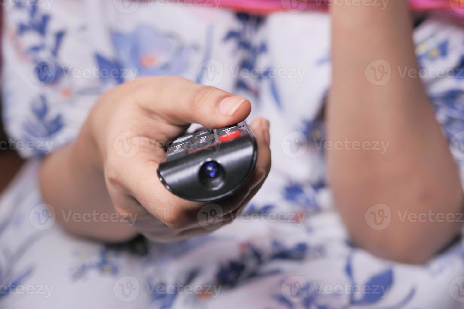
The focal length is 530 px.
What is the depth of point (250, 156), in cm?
25.1
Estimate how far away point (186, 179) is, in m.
0.251
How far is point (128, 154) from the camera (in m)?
0.299
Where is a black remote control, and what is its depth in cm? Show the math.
Position in the image: (209, 162)
Endpoints: (161, 181), (256, 145)
Size in pixels = sqrt((256 - 161)^2 + (181 - 145)^2) = 102 px
True size: about 4.8 cm
Depth = focal length * true size / size in pixels = 530 * 4.8 / 102 = 24.9 cm
